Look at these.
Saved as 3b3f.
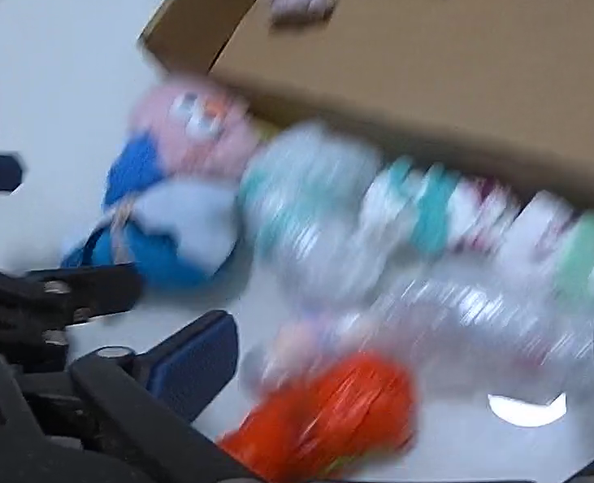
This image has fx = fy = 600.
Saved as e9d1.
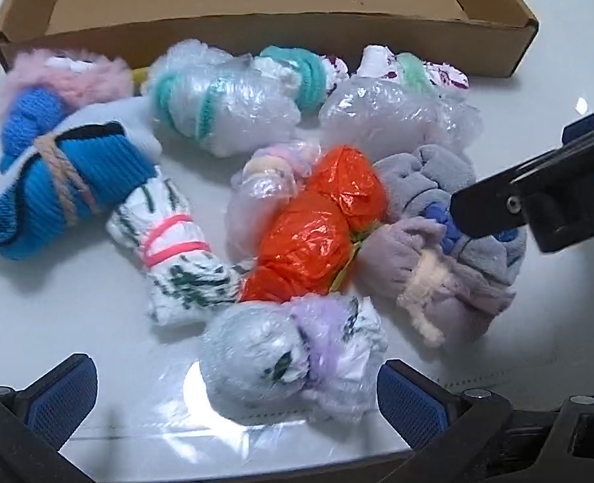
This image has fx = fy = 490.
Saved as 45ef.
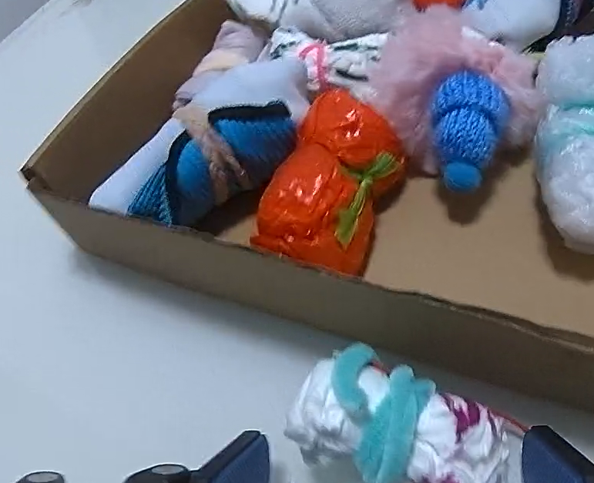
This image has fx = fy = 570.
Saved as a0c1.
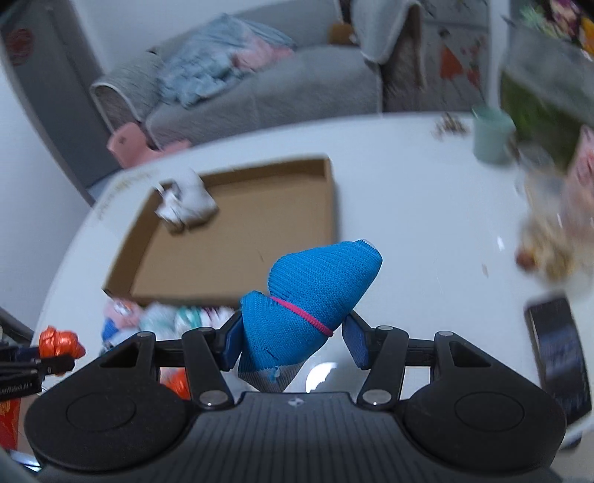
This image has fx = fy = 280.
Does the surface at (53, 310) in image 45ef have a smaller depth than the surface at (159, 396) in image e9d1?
nope

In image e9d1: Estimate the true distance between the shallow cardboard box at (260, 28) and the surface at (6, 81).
approximately 135 mm

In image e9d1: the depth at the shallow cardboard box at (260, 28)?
approximately 241 mm

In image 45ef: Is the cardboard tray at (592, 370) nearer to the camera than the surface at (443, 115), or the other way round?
the cardboard tray at (592, 370)

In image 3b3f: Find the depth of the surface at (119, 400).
approximately 81 mm

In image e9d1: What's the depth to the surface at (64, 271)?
approximately 202 mm

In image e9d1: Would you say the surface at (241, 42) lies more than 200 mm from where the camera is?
yep

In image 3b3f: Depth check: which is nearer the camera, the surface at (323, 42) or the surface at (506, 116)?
the surface at (506, 116)

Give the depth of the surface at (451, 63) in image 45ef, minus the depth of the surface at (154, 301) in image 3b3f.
-95 mm

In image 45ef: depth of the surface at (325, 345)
approximately 191 mm

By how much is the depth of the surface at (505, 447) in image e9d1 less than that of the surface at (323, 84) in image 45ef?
165 mm

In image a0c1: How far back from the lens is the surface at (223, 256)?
approximately 375 mm

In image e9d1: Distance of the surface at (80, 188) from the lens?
approximately 184 mm

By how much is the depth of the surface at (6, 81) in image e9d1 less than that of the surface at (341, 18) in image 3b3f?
108 mm

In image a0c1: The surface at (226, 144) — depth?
approximately 582 mm

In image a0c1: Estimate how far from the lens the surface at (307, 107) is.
approximately 1107 mm

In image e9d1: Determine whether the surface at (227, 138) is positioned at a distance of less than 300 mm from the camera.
yep

